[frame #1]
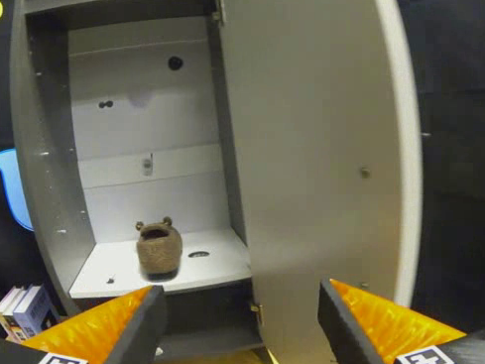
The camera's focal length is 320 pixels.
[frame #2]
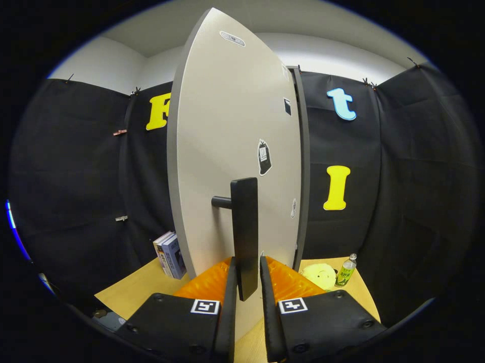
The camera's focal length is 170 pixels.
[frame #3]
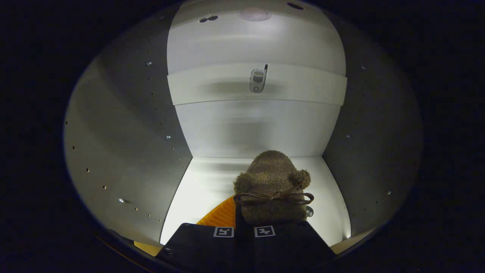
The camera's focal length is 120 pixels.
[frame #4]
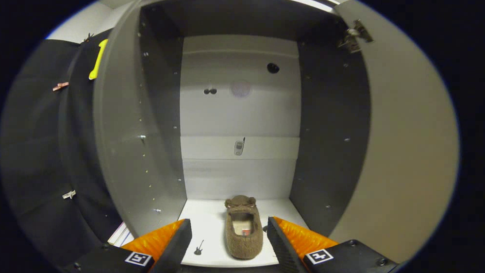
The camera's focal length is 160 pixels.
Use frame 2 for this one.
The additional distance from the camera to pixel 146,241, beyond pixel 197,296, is 91cm.
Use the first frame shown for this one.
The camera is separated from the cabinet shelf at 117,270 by 56cm.
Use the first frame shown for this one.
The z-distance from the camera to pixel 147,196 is 73cm.
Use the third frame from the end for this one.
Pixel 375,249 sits 77cm from the camera.
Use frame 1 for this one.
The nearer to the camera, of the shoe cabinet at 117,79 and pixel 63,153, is pixel 63,153.
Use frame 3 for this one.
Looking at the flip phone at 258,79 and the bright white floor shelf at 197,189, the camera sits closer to the flip phone.
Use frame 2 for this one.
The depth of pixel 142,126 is 92cm.
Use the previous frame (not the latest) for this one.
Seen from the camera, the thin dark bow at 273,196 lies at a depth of 10cm.
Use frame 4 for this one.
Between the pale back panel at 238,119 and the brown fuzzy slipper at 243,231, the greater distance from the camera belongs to the pale back panel.
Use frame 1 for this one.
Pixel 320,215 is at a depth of 28cm.
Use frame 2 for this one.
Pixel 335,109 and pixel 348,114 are 10cm apart.
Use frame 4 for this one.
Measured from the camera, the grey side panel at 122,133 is 16cm away.
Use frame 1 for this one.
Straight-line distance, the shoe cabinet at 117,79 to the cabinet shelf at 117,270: 47cm.
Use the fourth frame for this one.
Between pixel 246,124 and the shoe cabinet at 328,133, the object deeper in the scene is pixel 246,124.
